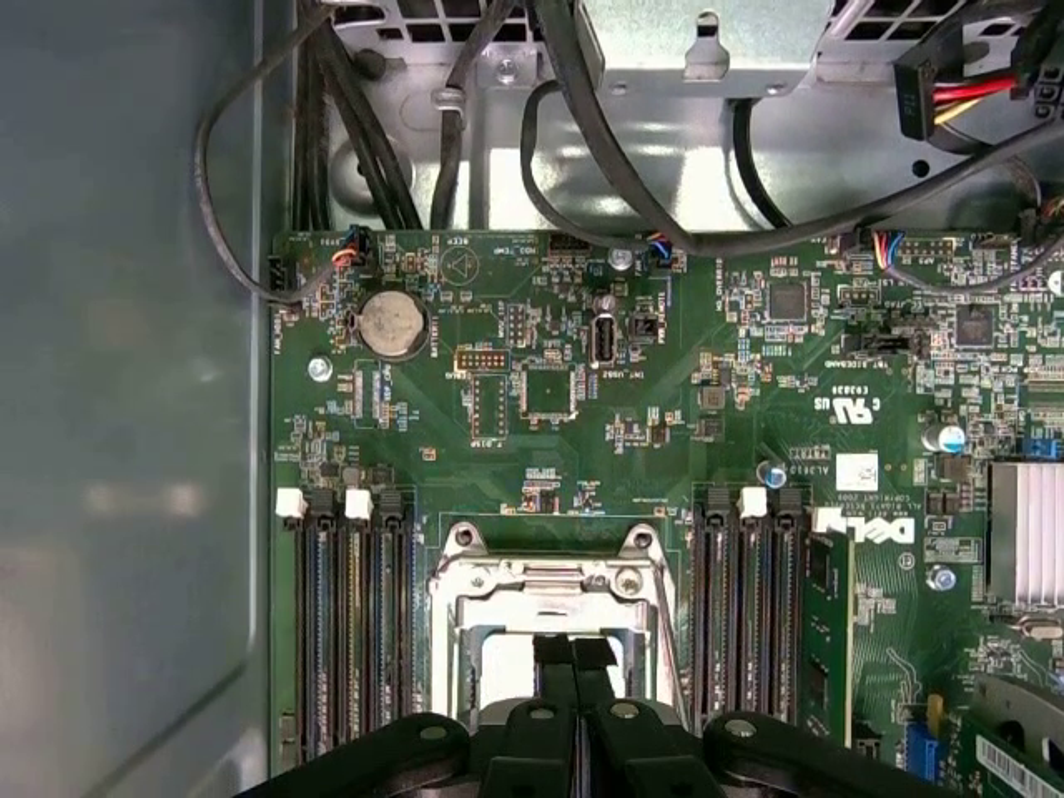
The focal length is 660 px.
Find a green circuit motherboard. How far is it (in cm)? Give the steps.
Position in the image: (552, 391)
Opposite edges: (278, 497), (988, 511)
Size in the image = sqrt((988 - 278)**2 + (511 - 497)**2) = 710 px
True size ~ 21.6 cm
Distance from the camera = focal length * true size / size in the image = 660 * 21.6 / 710 = 20.1 cm
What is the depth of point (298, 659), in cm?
20.7
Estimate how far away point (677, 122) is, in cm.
21.9
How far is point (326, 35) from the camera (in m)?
0.206
